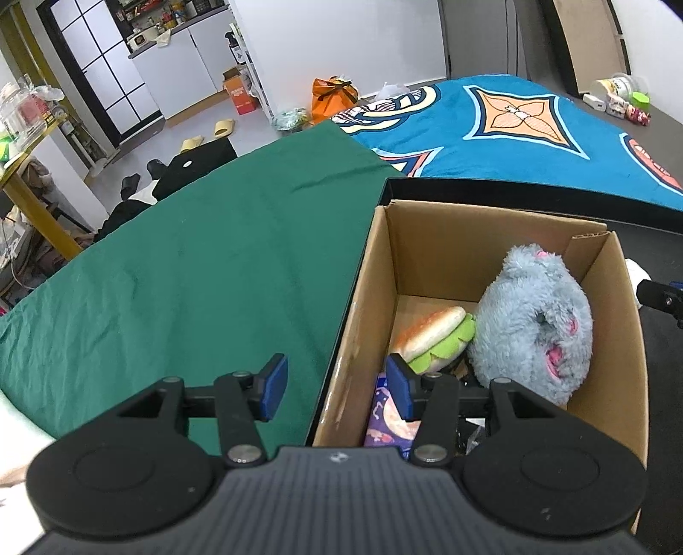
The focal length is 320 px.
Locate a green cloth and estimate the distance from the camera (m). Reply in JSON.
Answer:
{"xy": [191, 264], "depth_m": 0.371}

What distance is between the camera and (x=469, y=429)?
0.155 meters

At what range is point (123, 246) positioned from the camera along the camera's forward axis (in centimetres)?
44.4

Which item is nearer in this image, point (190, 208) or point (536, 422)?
point (536, 422)

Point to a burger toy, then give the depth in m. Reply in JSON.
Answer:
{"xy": [436, 336], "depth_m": 0.170}

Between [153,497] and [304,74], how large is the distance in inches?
60.69

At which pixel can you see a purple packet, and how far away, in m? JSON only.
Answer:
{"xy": [390, 422], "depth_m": 0.172}

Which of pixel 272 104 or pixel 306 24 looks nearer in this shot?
pixel 306 24

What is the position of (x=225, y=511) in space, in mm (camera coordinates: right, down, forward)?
(-19, 39, 42)

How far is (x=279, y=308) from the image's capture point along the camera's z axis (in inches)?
11.75

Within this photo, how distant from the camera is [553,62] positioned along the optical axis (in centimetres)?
45.0

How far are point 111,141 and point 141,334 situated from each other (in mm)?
3159

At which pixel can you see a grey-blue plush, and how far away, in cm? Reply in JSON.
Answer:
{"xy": [532, 329], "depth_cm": 14.8}

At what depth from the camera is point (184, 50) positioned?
167.3 cm

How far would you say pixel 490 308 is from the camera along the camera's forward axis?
0.169m

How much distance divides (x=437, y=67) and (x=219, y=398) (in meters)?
1.769

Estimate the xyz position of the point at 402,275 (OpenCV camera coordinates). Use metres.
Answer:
(0.048, -0.007, 0.232)

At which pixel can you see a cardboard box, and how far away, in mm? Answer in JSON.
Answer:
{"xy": [461, 239], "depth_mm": 187}

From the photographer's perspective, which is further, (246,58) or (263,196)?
(246,58)

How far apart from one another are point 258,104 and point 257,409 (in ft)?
6.676

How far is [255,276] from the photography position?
330mm

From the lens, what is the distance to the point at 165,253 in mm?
401
